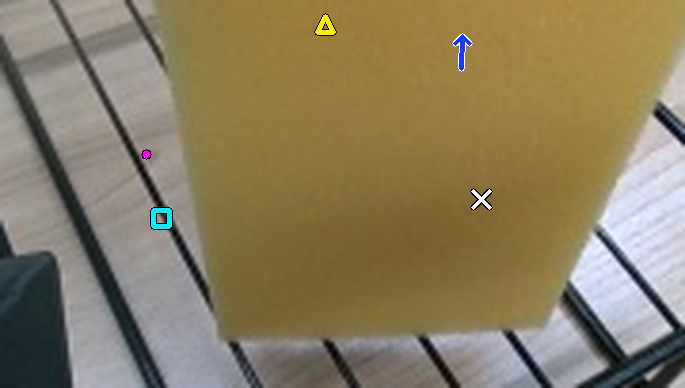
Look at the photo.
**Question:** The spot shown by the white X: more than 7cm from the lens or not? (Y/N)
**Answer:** Y

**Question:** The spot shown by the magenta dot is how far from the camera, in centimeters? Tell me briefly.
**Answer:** 24.2cm from the camera.

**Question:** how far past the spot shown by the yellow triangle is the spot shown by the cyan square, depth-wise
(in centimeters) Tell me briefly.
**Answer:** Close to 12.8cm.

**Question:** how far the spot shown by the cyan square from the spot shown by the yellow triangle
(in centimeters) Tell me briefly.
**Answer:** Straight line: 13.9cm.

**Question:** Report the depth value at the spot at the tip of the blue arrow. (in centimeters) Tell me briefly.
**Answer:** 10.5cm, roughly.

